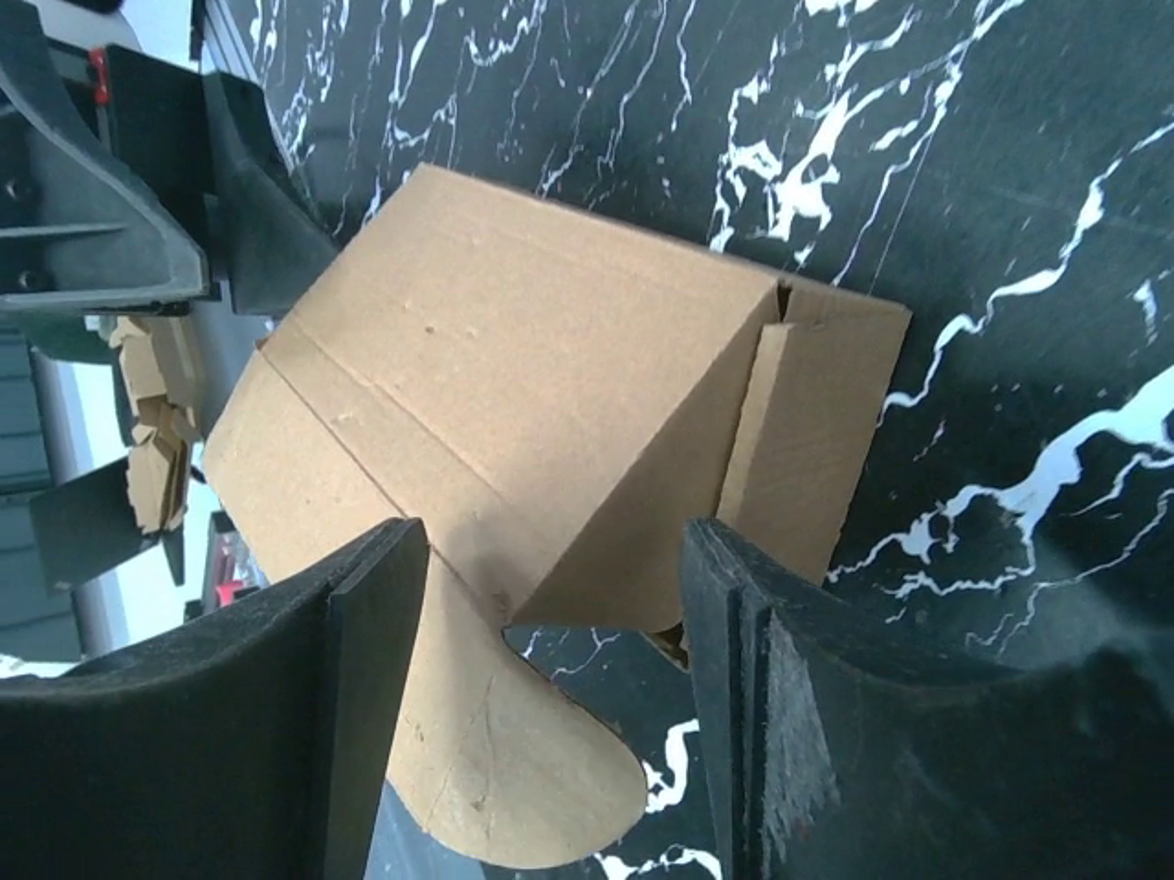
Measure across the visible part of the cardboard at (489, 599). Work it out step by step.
Physical size ≈ 14.6 cm
Endpoints: (419, 822), (608, 222)
Size in the image = √((608 − 419)² + (822 − 222)²) = 629 px
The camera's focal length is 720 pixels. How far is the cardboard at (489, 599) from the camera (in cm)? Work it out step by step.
Depth = focal length × physical size ÷ size in the image = 720 × 14.6 ÷ 629 = 16.7 cm
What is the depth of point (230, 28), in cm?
61.5
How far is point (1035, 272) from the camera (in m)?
0.16
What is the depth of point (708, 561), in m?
0.12
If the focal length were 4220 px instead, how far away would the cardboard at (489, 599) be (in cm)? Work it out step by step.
Depth = focal length × physical size ÷ size in the image = 4220 × 14.6 ÷ 629 = 98.0 cm
